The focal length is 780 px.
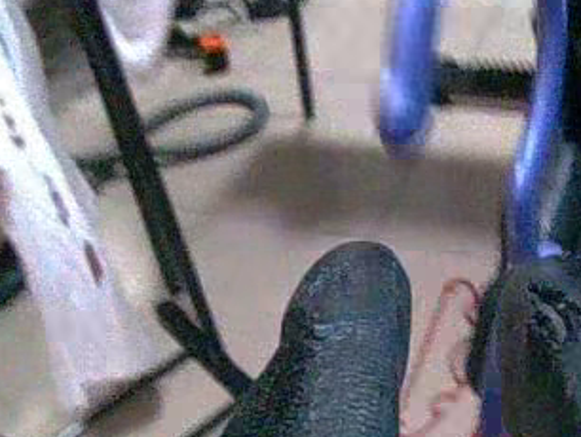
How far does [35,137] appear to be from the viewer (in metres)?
0.812

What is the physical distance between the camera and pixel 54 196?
0.832 meters

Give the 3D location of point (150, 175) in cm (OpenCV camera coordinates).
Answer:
(-17.3, -5.3, 100.7)

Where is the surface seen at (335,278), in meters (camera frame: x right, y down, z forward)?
(0.005, 0.007, 0.090)

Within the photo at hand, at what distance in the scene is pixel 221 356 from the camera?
1.163 metres

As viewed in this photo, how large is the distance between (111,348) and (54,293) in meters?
0.108

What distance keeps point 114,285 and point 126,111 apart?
0.670 feet

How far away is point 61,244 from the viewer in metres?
0.834

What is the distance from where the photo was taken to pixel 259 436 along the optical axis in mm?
67

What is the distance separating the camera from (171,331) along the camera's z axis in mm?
1236

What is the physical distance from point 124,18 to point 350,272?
2.863ft

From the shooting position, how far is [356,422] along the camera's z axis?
0.066 metres

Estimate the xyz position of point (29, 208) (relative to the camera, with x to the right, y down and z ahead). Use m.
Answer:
(-0.252, -0.010, 0.792)

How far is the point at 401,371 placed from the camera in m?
0.078

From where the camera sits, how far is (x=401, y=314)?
86mm
